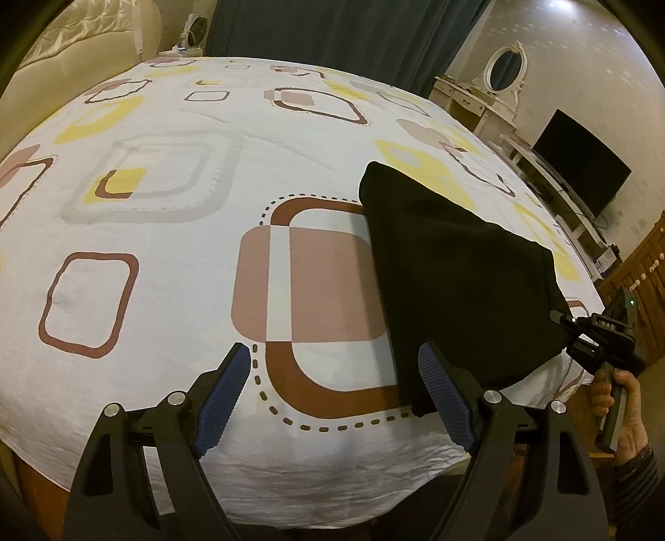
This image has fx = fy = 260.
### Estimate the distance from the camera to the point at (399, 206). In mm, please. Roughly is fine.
about 236 millimetres

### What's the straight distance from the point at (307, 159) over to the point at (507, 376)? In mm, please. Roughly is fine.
about 367 millimetres

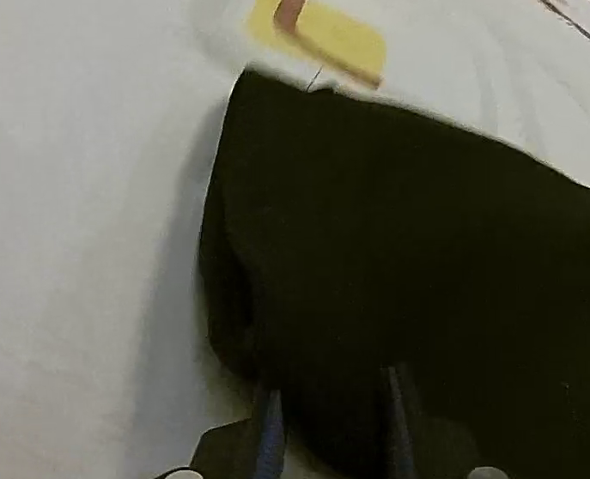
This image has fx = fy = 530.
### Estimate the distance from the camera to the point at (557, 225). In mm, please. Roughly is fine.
about 247 millimetres

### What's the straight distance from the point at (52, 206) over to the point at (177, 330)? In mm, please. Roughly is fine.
about 61 millimetres

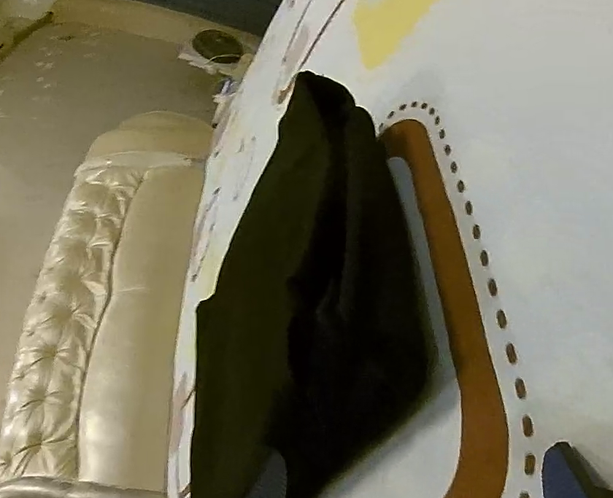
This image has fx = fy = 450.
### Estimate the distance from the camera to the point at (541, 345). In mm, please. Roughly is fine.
about 113 millimetres

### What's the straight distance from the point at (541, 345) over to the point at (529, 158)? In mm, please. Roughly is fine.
about 66 millimetres

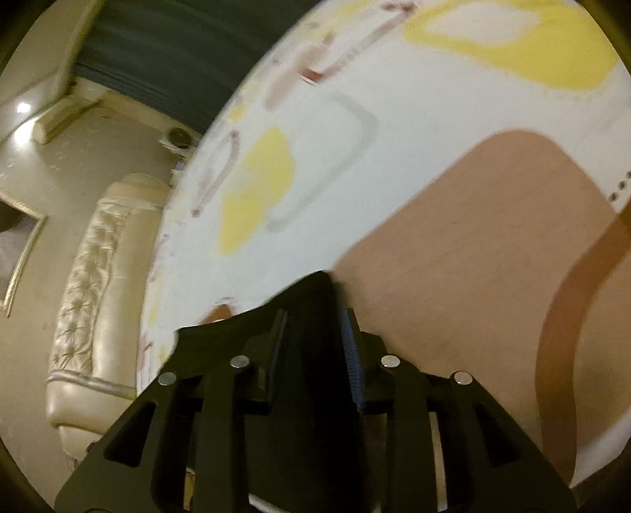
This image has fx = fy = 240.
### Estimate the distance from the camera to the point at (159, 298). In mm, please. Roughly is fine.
about 744 millimetres

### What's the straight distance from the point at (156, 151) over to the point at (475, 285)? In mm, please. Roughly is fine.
about 3099 millimetres

